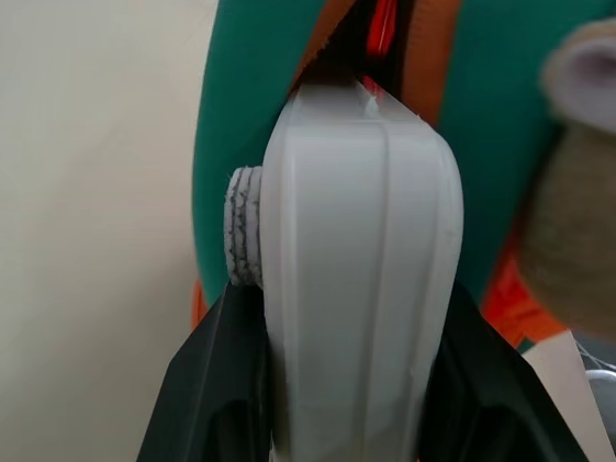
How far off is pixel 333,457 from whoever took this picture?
6.8 cm
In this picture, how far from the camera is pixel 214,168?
8.3 cm
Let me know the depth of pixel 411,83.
7.6 cm
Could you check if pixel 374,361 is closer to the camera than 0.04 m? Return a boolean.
false
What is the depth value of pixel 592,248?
7.4 cm
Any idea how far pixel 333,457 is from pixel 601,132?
6.7 cm
